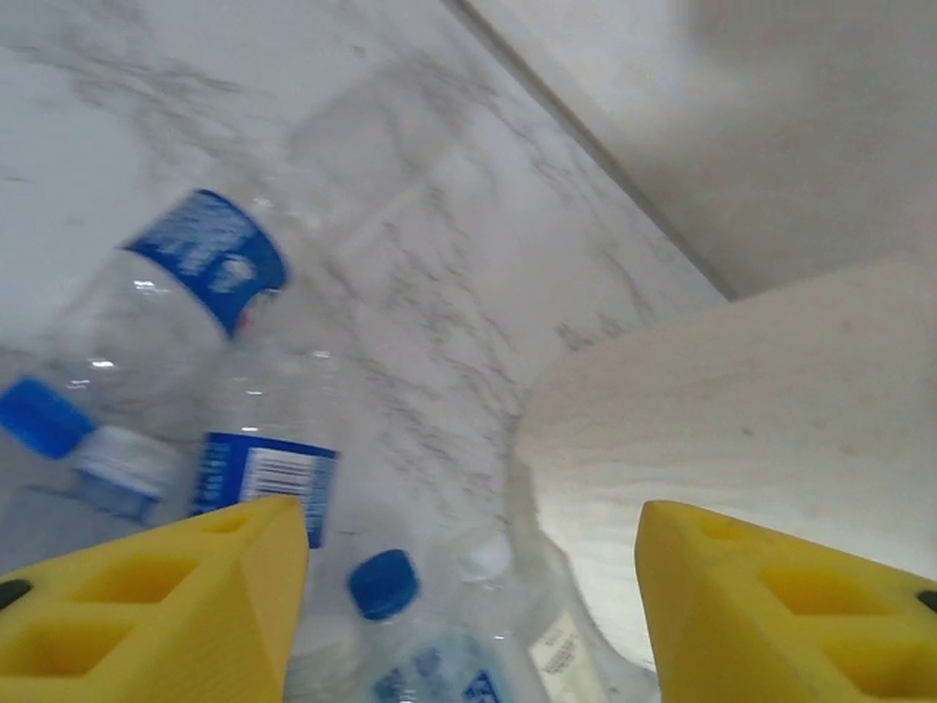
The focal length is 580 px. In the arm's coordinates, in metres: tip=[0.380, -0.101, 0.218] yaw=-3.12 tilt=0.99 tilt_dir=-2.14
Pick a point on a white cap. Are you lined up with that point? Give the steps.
White cap: pixel (486, 555)
Spot straight below the gripper: (189, 502)
Offset right in the picture ≈ 0.183 m
Offset up in the picture ≈ -0.032 m
Picture right, in the arm's axes = (cos(yaw), sin(yaw)) = (cos(-3.12), sin(-3.12)) = (-1.000, -0.022)
Picture up, in the arm's axes = (-sin(yaw), cos(yaw)) = (0.022, -1.000)
Move = offset right × picture right + offset up × picture up = 0.183 × (-1.000, -0.022) + (-0.032) × (0.022, -1.000) = (-0.184, 0.028) m
Goal = tip + move = (0.380, -0.101) + (-0.184, 0.028) = (0.196, -0.073) m
Length of the move = √((-0.184)² + 0.028²) = 0.186 m
Lined up (within 0.02 m)? 0.186 ≥ 0.02, so no
